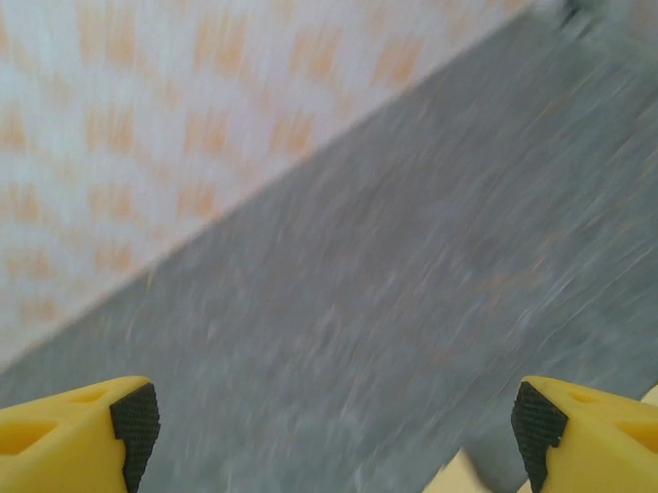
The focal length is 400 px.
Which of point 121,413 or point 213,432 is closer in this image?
point 121,413

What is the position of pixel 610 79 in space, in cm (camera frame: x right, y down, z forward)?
(23.9, -14.1, 34.4)

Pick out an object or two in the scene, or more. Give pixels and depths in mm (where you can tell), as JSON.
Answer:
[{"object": "wall", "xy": [154, 123], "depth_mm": 412}, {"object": "tan blank", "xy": [463, 481]}]

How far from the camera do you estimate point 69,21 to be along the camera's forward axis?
1.081ft

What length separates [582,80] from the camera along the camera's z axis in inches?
14.05

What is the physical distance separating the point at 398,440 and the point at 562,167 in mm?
249

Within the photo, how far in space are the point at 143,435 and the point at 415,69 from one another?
1.501 ft

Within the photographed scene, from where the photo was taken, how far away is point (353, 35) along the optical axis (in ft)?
1.330

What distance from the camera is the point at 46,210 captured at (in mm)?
447

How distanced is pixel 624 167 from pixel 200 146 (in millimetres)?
398

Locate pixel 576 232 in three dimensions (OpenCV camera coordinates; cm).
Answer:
(17.9, -0.8, 29.4)

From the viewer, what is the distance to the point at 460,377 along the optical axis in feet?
0.931

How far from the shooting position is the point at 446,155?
0.389 meters

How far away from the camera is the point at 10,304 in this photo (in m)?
0.529

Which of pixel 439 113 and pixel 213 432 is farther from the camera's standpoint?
pixel 439 113

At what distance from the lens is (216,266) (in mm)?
471

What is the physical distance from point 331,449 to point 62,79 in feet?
1.289

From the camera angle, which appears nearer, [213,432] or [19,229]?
[213,432]
